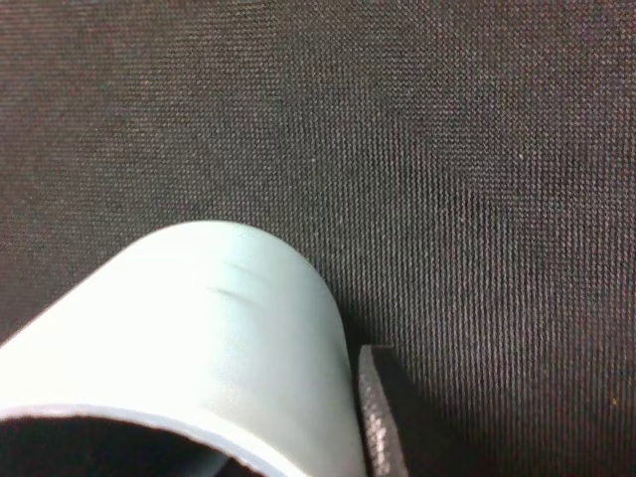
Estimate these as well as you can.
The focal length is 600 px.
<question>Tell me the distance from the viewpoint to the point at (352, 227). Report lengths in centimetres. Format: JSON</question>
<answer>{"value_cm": 21.1}</answer>
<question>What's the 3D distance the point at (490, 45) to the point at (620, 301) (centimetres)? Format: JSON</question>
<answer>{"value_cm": 9.2}</answer>
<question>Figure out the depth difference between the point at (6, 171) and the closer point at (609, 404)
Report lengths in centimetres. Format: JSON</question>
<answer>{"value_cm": 3.7}</answer>
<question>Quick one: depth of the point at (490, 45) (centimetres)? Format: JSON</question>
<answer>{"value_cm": 19.1}</answer>
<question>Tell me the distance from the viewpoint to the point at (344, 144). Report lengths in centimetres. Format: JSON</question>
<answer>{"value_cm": 20.7}</answer>
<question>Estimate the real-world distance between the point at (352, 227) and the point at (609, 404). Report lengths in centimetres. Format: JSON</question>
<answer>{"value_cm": 10.3}</answer>
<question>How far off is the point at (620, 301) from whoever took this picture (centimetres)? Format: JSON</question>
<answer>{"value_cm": 19.6}</answer>
